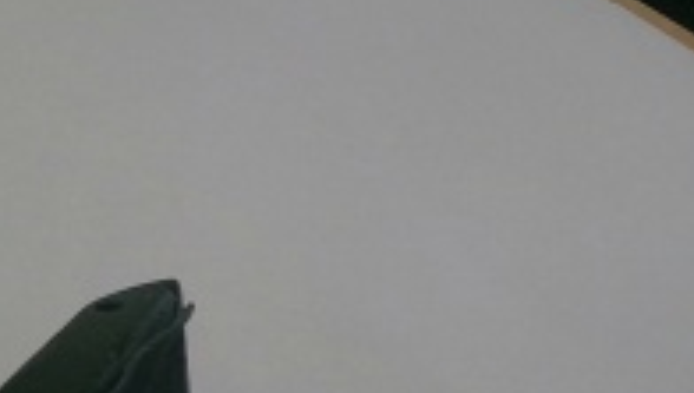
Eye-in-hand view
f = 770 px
Pixel (x=260, y=246) — depth in cm? -> The camera is 21.1 centimetres from pixel (x=260, y=246).
Give me the range from the camera to pixel (x=224, y=270). Measure in cm. -> Maybe 20.0 centimetres.
ok so pixel (x=242, y=72) and pixel (x=207, y=334), which one is further away from the camera in this shot -> Probably pixel (x=242, y=72).
Camera distance of pixel (x=93, y=12) in cm? -> It's 28.7 centimetres away.
Pixel (x=270, y=54) — depth in cm? -> Estimated at 29.7 centimetres.
Is pixel (x=458, y=338) less than 25 centimetres away from where the picture was taken? Answer yes or no. -> Yes.
